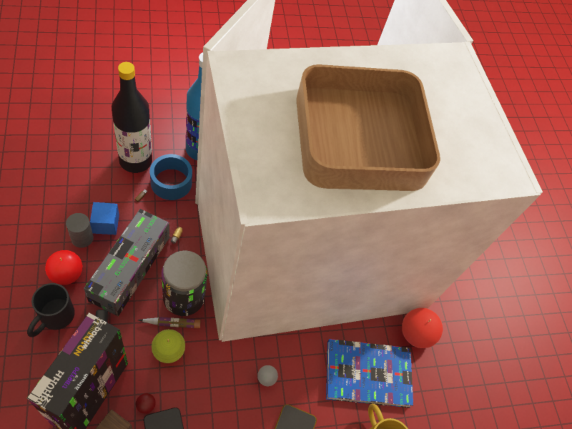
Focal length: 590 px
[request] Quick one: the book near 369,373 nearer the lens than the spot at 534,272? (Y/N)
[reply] Y
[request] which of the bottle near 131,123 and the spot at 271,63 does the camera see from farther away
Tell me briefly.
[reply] Farther: the bottle near 131,123
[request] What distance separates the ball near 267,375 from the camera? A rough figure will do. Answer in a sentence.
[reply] The ball near 267,375 sits about 45 inches away.
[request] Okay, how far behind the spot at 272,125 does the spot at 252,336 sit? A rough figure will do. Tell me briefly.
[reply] Around 13 inches deeper.
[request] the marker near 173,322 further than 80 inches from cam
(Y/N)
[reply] N
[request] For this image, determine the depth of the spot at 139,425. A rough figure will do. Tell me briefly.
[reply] Looks like 43 inches.
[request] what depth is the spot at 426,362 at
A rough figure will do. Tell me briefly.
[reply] 49 inches.
